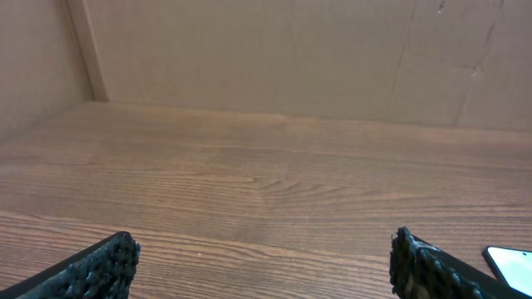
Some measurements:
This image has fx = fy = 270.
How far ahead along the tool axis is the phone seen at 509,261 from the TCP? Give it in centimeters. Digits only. 12.9
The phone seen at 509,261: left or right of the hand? right
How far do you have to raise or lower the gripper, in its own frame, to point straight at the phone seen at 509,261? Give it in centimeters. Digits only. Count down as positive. 15.4
